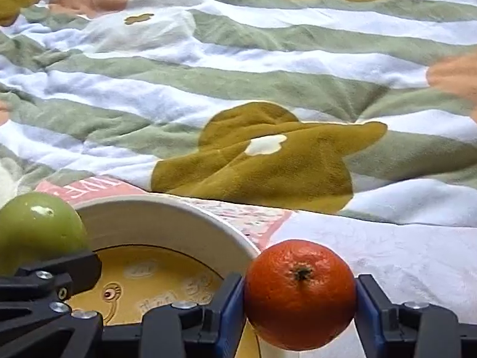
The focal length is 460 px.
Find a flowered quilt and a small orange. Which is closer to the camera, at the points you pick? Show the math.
Flowered quilt: pixel (436, 87), depth ~ 67.4 cm
Small orange: pixel (298, 299), depth ~ 12.5 cm
Comparison: 12.5 < 67.4
Closer: small orange
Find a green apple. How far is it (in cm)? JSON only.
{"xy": [36, 227], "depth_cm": 18.7}
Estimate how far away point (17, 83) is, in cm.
77.3
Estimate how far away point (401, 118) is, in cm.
62.1
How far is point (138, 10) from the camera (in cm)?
88.9
